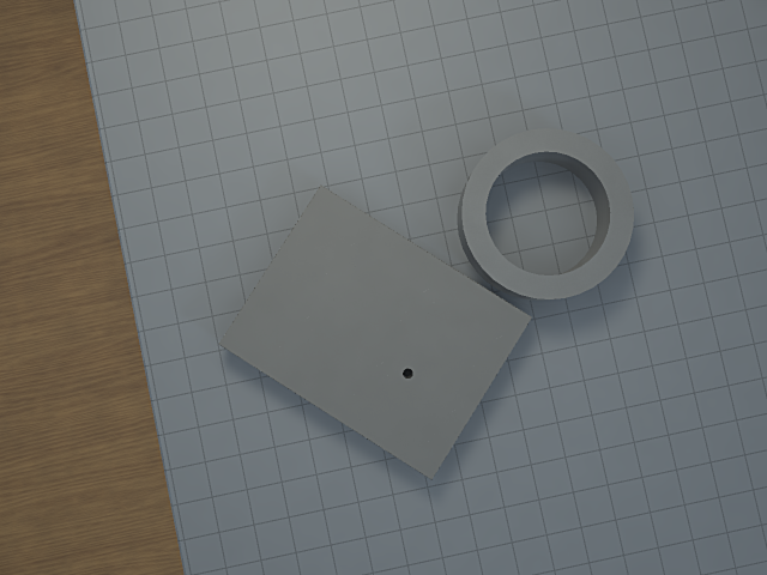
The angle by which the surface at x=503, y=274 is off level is 0 deg.
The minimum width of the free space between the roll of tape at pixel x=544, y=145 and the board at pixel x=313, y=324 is 0.2 inches.
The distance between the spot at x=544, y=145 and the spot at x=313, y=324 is 7.0 inches.
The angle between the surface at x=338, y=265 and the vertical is 90 deg.
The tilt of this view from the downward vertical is 3 deg.
